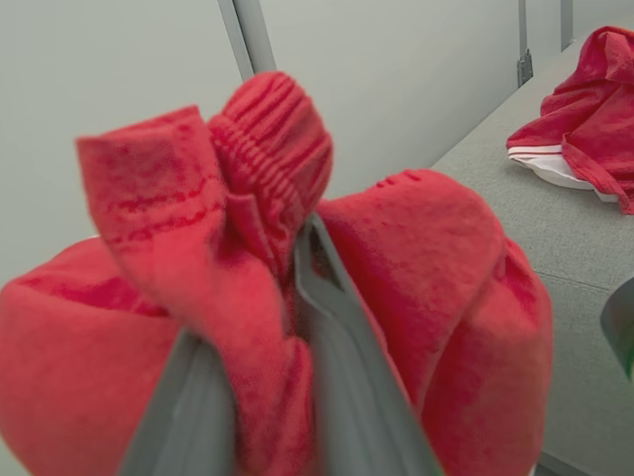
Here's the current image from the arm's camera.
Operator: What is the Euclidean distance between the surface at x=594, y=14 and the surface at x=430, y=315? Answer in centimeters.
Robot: Just about 160 cm.
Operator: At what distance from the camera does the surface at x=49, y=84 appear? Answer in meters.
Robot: 0.43 m from the camera.
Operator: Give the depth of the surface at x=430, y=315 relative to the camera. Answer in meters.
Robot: The camera is 0.11 m from the surface at x=430, y=315.
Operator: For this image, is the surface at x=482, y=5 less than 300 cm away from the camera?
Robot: Yes
